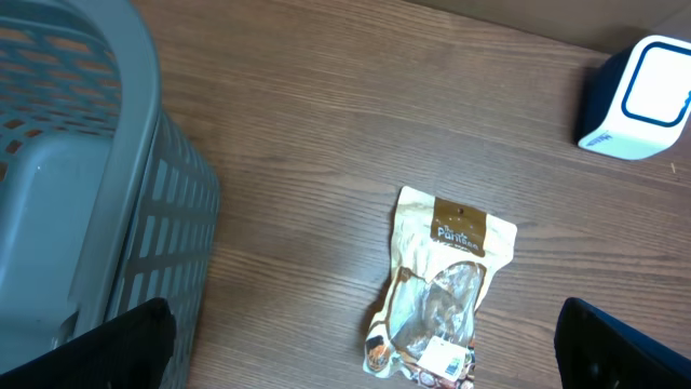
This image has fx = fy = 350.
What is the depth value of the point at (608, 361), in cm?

Measured from the camera, the point at (608, 361) is 7.1 centimetres away.

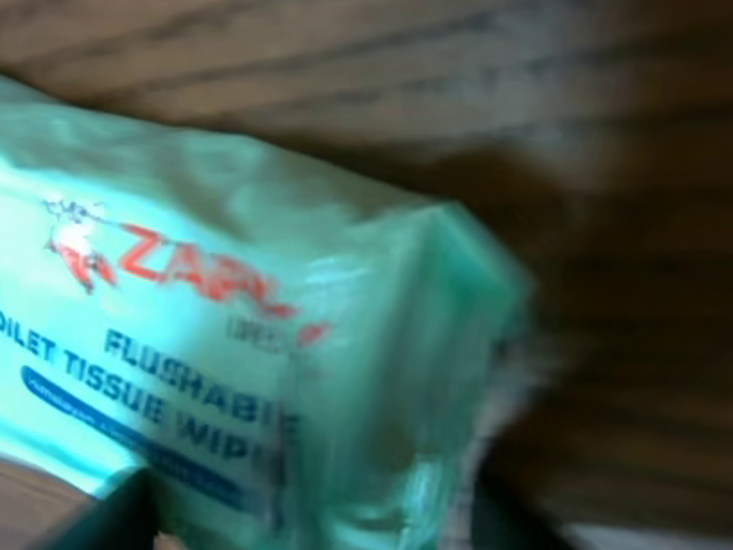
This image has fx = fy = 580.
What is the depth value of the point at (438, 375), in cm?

Measured from the camera, the point at (438, 375) is 7.8 centimetres away.

